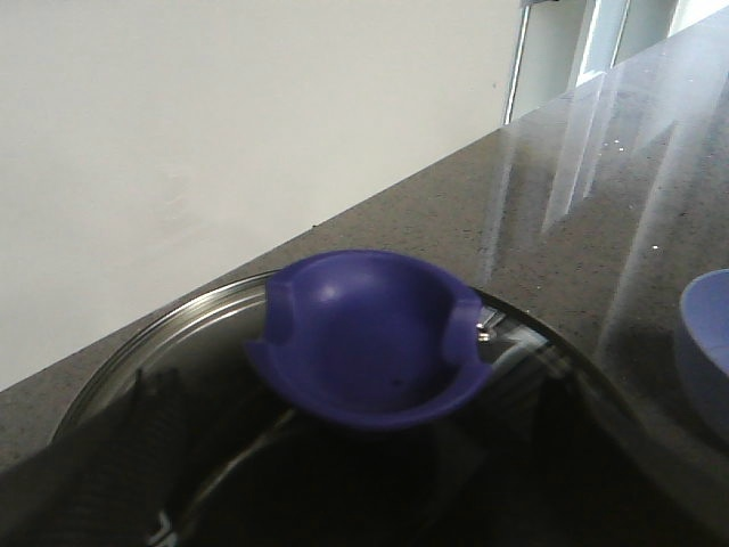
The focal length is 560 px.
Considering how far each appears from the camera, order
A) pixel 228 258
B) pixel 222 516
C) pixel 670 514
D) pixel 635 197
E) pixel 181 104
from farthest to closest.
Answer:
pixel 635 197 → pixel 228 258 → pixel 181 104 → pixel 222 516 → pixel 670 514

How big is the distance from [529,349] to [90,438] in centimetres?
15.6

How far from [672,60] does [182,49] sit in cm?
98.7

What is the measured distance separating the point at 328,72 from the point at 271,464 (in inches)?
13.83

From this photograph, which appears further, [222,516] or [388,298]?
[222,516]

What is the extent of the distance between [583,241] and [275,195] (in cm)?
29.0

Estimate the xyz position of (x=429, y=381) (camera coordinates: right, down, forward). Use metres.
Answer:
(0.015, 0.031, 0.133)

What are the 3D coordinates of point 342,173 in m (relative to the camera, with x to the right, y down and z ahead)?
(-0.022, -0.073, 0.528)

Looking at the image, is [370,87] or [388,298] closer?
[388,298]

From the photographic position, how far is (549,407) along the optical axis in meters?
0.100

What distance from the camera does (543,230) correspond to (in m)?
0.543

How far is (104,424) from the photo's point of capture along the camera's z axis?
84 millimetres

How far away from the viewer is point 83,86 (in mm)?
323

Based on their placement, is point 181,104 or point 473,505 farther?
point 181,104

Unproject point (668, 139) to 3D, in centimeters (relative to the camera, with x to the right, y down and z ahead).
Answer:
(39.4, -14.5, 73.8)

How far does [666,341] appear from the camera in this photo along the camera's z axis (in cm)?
42.0

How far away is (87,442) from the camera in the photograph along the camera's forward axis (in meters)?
0.079

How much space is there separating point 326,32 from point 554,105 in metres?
0.491

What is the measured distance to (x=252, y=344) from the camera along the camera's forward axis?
0.127 metres

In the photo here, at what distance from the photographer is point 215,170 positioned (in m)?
0.412

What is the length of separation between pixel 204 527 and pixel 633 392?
30.3 centimetres

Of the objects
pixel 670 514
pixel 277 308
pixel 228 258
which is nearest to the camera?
pixel 670 514

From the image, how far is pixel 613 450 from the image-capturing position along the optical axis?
0.274ft
